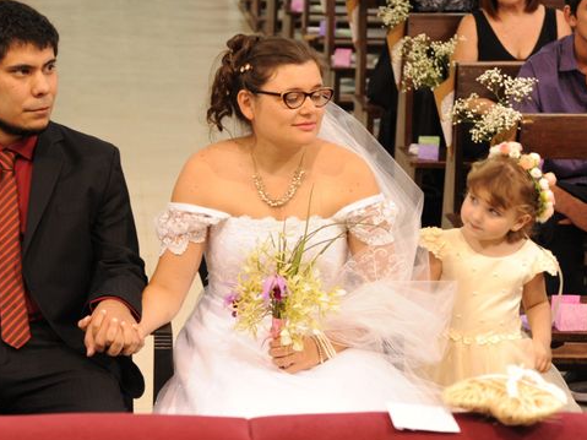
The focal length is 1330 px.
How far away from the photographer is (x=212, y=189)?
11.7ft

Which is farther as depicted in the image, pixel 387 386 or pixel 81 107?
pixel 81 107

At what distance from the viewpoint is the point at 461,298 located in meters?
3.72

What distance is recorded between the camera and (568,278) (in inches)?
194

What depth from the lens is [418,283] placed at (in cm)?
346

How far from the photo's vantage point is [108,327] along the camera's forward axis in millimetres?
3215

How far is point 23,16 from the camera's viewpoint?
333 centimetres

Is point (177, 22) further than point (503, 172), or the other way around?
point (177, 22)

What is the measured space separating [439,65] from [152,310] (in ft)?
9.42

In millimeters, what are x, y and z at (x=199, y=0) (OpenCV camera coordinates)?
(-916, -2129, 12897)

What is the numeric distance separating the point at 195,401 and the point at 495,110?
1.88 meters

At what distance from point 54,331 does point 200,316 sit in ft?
1.40

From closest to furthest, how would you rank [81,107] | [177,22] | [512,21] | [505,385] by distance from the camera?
[505,385]
[512,21]
[81,107]
[177,22]

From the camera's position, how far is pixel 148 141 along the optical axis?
26.6 feet

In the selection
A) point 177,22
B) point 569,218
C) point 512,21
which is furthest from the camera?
point 177,22

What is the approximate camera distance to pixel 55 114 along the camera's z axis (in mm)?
8652

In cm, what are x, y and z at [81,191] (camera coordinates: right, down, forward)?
(-55, -7, 344)

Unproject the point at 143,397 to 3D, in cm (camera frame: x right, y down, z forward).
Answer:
(-53, 62, 467)

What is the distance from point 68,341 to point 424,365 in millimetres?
918

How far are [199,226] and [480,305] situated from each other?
820 mm

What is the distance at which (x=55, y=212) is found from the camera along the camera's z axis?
3.41 m

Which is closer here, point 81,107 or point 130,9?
point 81,107

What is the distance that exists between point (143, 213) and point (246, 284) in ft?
11.9
